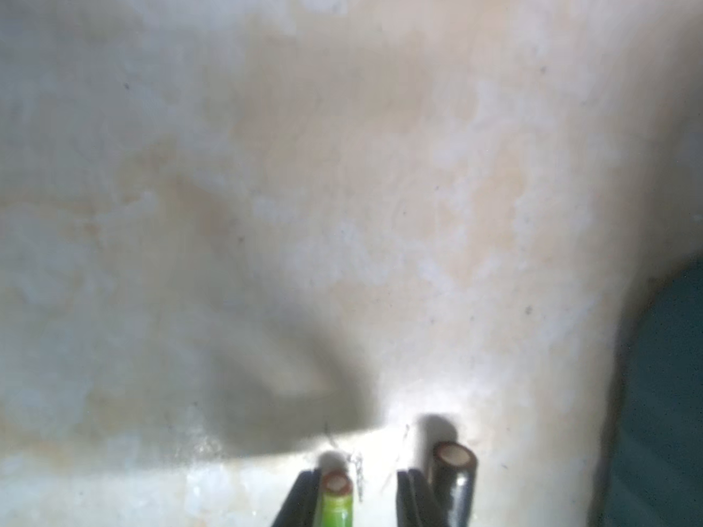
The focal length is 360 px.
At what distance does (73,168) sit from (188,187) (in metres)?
0.025

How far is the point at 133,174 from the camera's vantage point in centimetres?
9.0

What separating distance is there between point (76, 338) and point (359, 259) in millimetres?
74

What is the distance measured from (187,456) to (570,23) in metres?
0.153

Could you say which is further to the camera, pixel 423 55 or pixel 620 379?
pixel 620 379

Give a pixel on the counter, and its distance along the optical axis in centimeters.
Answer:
(256,184), 9.3 centimeters

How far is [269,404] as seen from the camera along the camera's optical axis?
0.102 meters

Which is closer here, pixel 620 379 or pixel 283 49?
pixel 283 49

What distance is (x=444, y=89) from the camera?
9.5 cm

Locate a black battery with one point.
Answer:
(456, 483)

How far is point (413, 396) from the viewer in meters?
0.107

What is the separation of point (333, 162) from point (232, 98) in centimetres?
2.8

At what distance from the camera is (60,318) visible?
9.2 centimetres

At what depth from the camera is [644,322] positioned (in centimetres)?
10.8

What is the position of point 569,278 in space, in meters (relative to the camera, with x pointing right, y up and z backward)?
(0.067, -0.005, -0.108)

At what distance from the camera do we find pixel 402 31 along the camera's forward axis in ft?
0.303

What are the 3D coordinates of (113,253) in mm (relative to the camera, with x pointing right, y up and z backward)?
(-58, 2, -91)

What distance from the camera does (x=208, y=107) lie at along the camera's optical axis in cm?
9.0
